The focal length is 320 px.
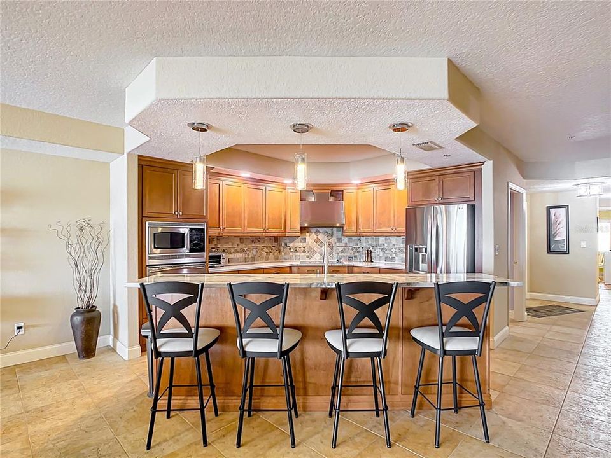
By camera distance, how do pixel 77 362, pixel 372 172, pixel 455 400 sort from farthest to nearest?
pixel 372 172 > pixel 77 362 > pixel 455 400

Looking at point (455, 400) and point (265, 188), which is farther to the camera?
point (265, 188)

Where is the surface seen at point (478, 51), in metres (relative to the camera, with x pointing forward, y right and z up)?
(2.11, 1.14, 1.17)

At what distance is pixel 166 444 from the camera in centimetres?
213

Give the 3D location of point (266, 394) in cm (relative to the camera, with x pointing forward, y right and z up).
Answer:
(256, -31, -132)

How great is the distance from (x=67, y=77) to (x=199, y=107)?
3.73ft

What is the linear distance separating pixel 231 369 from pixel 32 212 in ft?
9.57

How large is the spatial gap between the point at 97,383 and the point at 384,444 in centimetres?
264

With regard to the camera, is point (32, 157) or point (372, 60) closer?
point (372, 60)

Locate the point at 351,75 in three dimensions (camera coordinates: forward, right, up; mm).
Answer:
(2172, 313, 1043)

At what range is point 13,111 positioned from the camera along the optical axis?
2.97 metres

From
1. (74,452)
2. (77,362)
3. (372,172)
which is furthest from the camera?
(372,172)

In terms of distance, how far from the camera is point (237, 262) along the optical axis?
532cm

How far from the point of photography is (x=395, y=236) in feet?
17.6

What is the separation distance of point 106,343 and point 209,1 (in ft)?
13.2

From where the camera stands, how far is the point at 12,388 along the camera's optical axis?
2.92 meters

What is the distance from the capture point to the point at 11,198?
3.42 m

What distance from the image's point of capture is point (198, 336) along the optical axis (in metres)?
2.30

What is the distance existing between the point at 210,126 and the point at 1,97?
1.87 meters

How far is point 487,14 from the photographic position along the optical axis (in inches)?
69.3

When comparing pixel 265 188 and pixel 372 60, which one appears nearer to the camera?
pixel 372 60

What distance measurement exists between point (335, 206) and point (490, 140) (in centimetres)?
249

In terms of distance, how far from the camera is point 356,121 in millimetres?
2547
